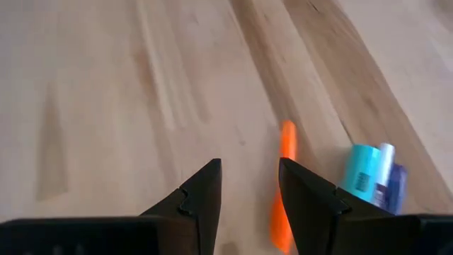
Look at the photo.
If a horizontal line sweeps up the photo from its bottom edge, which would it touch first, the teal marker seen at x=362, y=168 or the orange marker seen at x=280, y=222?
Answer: the orange marker
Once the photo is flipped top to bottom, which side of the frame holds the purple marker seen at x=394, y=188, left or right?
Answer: right
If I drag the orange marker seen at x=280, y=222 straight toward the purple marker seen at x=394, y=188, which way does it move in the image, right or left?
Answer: right
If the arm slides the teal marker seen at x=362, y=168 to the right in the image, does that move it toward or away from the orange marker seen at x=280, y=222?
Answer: away from
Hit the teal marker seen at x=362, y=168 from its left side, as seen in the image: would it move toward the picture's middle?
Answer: no
